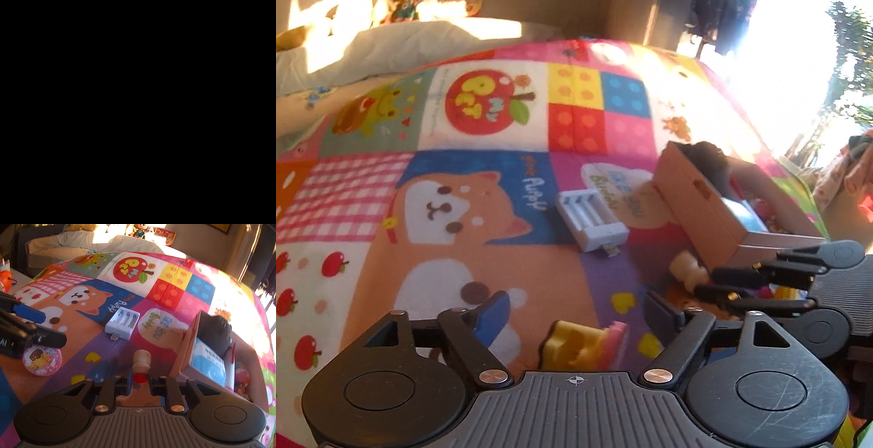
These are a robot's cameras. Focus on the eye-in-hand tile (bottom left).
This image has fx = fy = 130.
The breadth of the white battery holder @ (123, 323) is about 5.0 centimetres.
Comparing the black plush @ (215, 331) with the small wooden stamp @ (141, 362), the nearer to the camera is the small wooden stamp.
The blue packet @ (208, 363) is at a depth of 18.2 centimetres.
